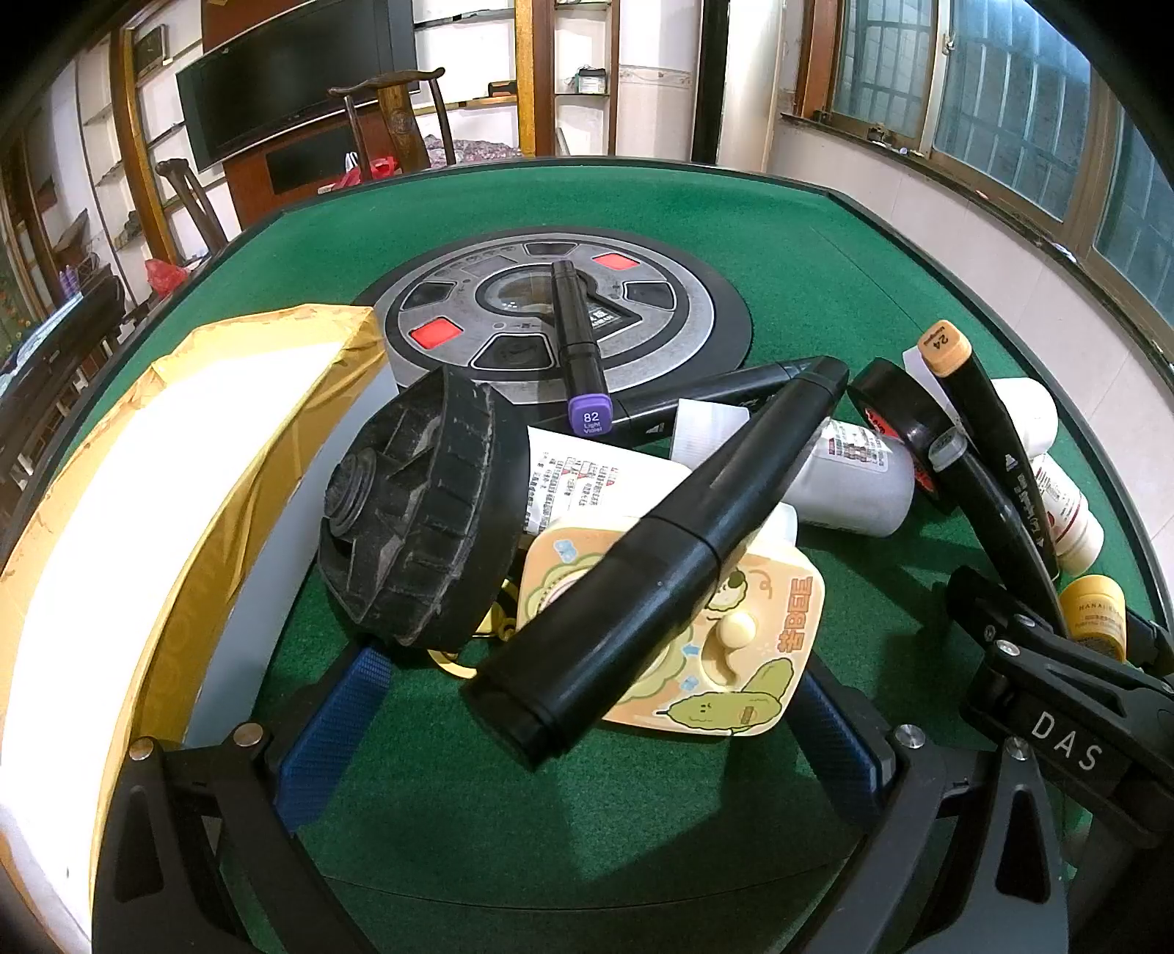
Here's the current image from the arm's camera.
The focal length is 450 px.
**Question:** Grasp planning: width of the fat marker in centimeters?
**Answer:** 1.7 cm.

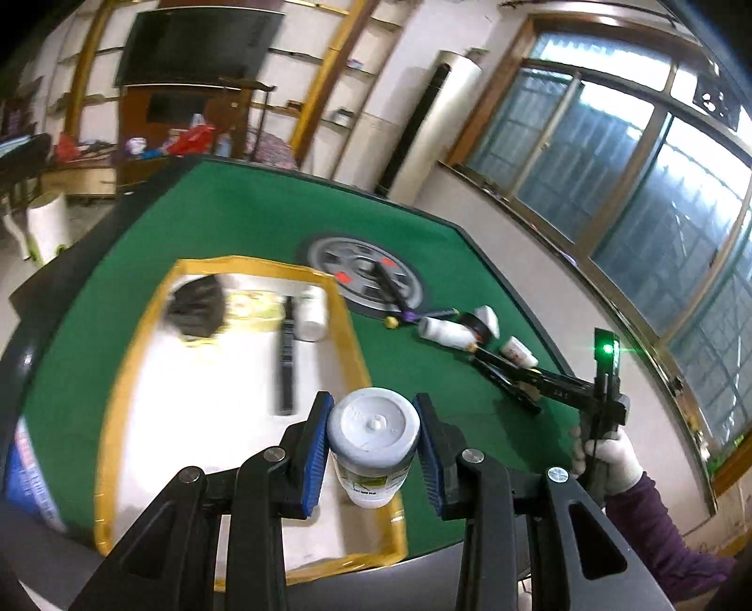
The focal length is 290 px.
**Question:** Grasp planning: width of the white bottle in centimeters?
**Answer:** 3.6 cm.

